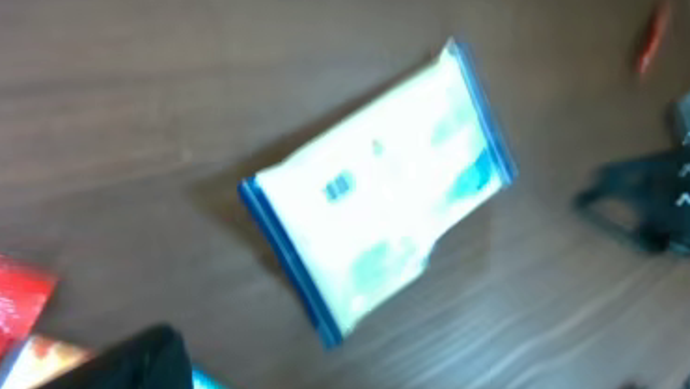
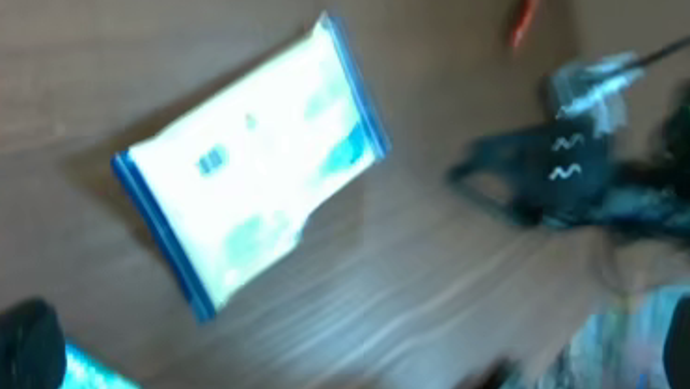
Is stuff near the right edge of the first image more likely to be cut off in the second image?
no
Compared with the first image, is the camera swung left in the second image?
no
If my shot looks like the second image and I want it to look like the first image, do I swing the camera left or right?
left
